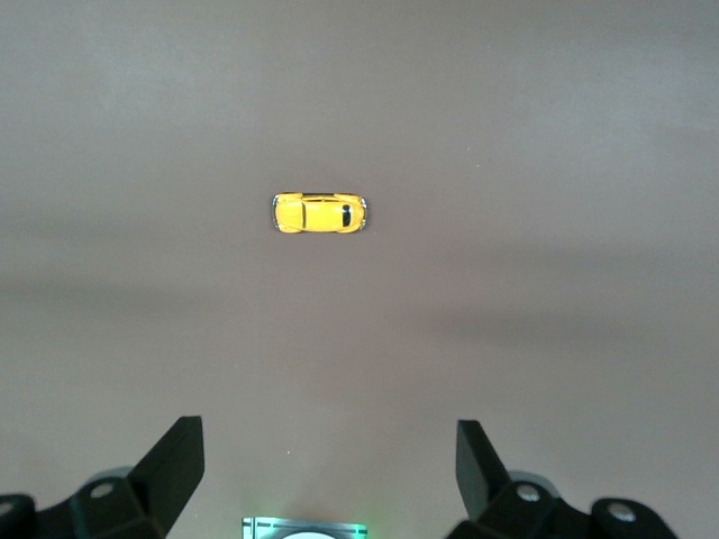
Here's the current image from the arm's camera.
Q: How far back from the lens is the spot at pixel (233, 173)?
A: ~0.523 m.
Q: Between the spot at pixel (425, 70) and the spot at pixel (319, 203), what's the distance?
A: ~0.192 m.
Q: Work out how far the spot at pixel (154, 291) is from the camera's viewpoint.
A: ~0.567 m.
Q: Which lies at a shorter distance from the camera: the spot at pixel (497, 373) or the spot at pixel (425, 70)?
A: The spot at pixel (425, 70).
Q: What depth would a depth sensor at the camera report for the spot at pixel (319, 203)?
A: ~0.503 m.
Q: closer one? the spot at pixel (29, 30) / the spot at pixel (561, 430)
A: The spot at pixel (29, 30).
